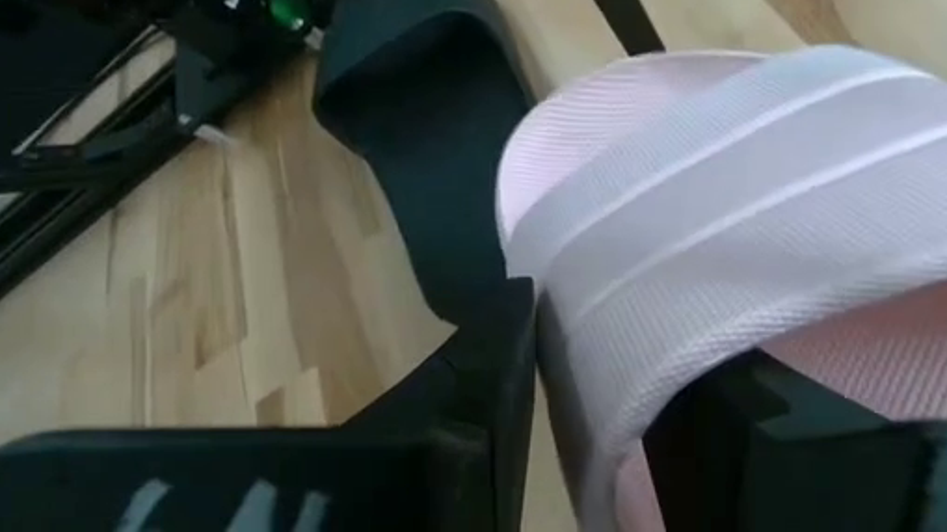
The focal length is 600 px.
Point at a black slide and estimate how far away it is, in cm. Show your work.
Location: (425, 101)
Opposite edges: (375, 170), (524, 82)
Size in pixels = sqrt((524 - 375)^2 + (170 - 82)^2) = 173 px
Real size ≈ 8.2 cm
Depth = focal length * real size / size in pixels = 600 * 8.2 / 173 = 28.4 cm
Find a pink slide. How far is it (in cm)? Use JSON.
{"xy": [804, 205], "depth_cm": 8.3}
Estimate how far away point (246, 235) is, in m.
0.365
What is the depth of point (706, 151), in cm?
10.3
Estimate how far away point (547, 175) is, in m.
0.137
